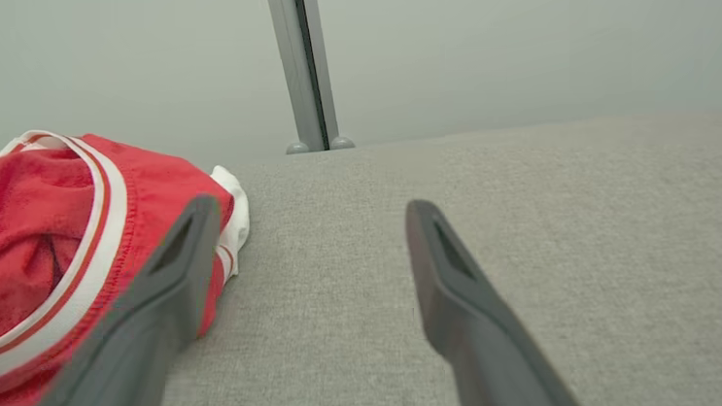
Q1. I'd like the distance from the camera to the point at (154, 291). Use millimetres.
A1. 78 mm.

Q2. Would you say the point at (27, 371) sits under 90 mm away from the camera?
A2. No.

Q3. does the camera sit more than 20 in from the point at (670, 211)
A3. No.

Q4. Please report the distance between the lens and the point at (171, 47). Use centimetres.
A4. 66.4 cm.

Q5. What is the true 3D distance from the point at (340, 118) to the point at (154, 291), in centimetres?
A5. 65.9 cm.

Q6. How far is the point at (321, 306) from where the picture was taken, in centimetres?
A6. 25.7 cm.

